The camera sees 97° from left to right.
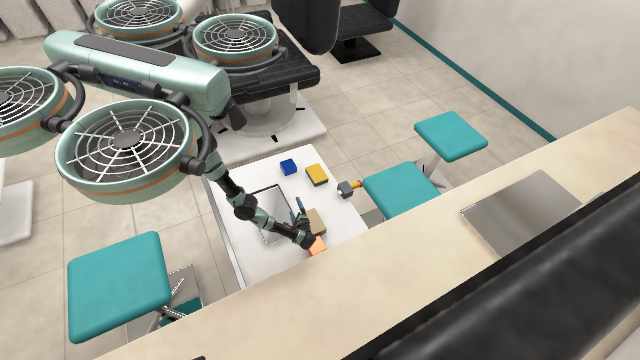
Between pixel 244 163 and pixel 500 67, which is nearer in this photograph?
pixel 244 163

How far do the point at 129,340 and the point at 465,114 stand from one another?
12.847 feet

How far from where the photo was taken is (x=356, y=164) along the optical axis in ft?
9.579

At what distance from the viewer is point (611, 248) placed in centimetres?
34.5

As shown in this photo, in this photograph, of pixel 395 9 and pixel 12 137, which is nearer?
pixel 12 137

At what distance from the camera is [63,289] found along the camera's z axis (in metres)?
2.030

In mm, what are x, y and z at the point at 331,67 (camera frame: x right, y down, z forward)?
(158, -1549, 3943)

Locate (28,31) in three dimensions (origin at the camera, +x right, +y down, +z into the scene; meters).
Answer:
(-3.839, -1.956, 3.771)

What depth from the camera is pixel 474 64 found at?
3.832 metres

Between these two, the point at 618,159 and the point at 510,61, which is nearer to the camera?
the point at 618,159

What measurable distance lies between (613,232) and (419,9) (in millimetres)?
4883

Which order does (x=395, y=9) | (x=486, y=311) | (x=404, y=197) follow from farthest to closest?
(x=395, y=9) > (x=404, y=197) > (x=486, y=311)

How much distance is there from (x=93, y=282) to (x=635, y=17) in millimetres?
4336

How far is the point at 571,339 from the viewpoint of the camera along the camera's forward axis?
0.927 feet

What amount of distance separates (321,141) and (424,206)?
1.713 m

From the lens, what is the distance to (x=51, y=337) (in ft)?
6.084

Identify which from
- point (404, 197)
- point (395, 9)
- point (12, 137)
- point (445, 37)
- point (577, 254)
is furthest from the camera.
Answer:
point (445, 37)

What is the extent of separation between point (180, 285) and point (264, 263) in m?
1.060

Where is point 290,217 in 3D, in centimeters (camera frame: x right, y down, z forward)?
(-15.8, 20.1, 153.6)

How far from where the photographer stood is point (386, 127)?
10.783 feet

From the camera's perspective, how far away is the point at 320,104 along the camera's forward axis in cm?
345.1

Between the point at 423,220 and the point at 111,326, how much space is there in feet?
5.215

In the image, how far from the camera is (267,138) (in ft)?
9.696
